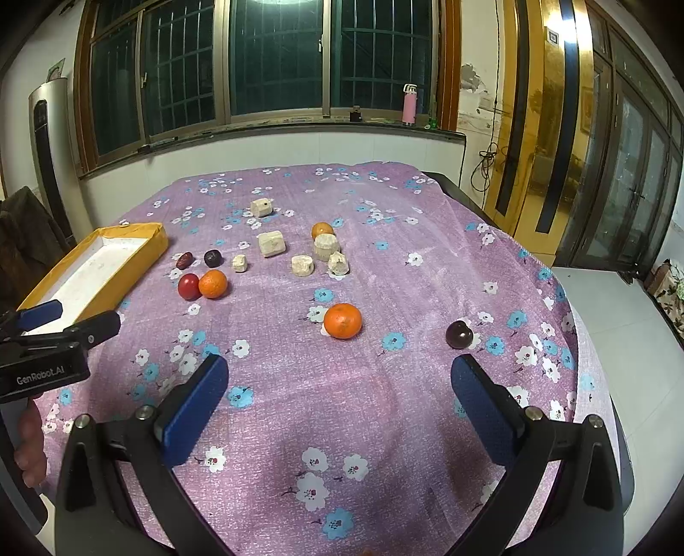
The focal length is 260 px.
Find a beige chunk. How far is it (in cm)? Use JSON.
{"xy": [326, 244], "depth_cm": 32.5}
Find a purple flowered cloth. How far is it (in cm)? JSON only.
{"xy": [333, 446], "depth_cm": 15.5}
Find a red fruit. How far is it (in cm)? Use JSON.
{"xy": [188, 284], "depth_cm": 26.5}
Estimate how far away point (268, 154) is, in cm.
125.8
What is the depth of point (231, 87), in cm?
110.8
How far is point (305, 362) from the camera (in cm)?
21.7
